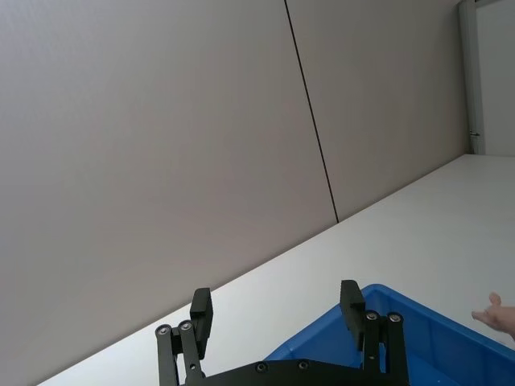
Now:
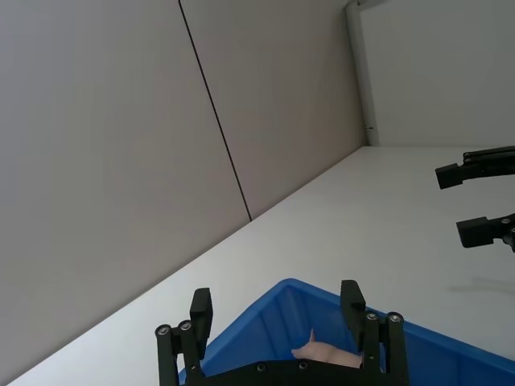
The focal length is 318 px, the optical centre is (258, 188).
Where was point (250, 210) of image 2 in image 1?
[338, 212]
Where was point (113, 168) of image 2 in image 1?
[221, 164]
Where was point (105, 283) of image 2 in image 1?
[207, 263]
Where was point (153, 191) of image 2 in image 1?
[251, 187]
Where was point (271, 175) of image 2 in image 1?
[362, 179]
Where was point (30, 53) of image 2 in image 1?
[166, 67]
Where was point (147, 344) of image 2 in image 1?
[240, 321]
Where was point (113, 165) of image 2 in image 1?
[221, 162]
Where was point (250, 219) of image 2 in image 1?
[337, 220]
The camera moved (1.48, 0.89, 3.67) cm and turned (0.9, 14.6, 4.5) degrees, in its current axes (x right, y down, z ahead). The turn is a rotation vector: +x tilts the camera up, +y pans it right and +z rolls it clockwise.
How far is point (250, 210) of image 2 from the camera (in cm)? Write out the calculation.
Match in image 1: (338, 212)
Lens distortion: small
Without the rotation = (338, 212) rotated by (-0.9, -14.6, -4.5) degrees = (257, 213)
Parallax in x = 257 − 250 = 7 px, too small to triangulate
Depth ≈ 64.6 cm
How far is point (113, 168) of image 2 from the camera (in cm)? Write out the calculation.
Match in image 1: (221, 164)
Lens distortion: small
Without the rotation = (221, 164) rotated by (-0.9, -14.6, -4.5) degrees = (133, 174)
Parallax in x = 133 − 113 = 20 px
Pixels from centre = 133 − 258 = -125 px
Depth = (focal length × move right − pixels from centre × move ahead) ÷ parallax = (318 × 1.48 − (-125) × 3.67) ÷ 20 = (470.64 − (-458.75)) ÷ 20 = 929.39 ÷ 20 = 46.5 cm
